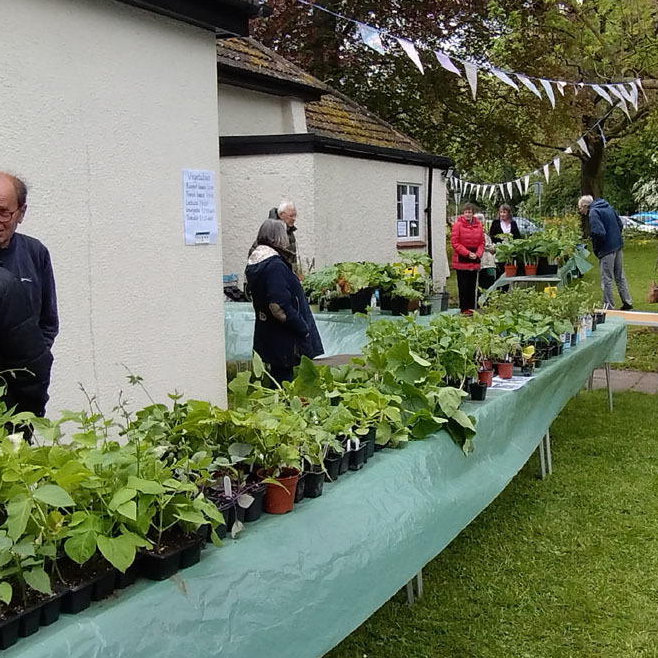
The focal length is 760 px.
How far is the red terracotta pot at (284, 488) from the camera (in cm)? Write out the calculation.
Edge pixels: (284, 469), (284, 514)
True span: about 14.0 cm
Span in pixels = 514 - 469 = 45 px
Depth = focal length * true span / span in pixels = 760 * 14.0 / 45 = 236.4 cm
